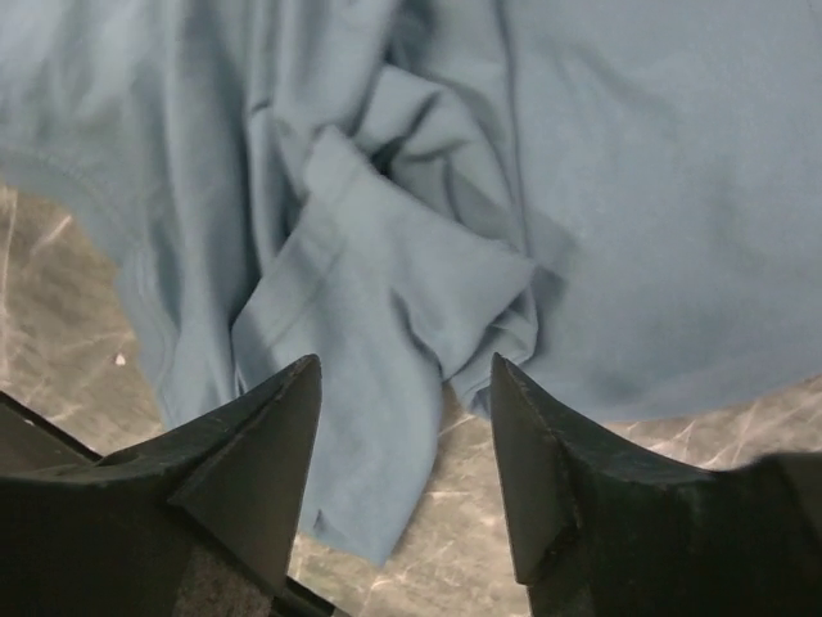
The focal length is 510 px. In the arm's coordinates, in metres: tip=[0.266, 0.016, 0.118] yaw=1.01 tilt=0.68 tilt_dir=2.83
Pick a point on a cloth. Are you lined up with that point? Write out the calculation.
Cloth: at (504, 206)
Spot straight below the gripper: (445, 311)
Gap right in the picture ~ 0.023 m
Gap up in the picture ~ 0.045 m
Picture right, in the arm's axes = (cos(yaw), sin(yaw)) = (cos(1.01), sin(1.01)) = (0.532, 0.847)
Picture up, in the arm's axes = (-sin(yaw), cos(yaw)) = (-0.847, 0.532)
Move = gap right * picture right + gap up * picture up = 0.023 * (0.532, 0.847) + 0.045 * (-0.847, 0.532) = (-0.026, 0.043) m
New position = tip + move = (0.266, 0.016) + (-0.026, 0.043) = (0.240, 0.059) m
Distance to move = sqrt((-0.026)**2 + 0.043**2) = 0.050 m
Lined up (within 0.02 m)? 0.050 >= 0.02, so no
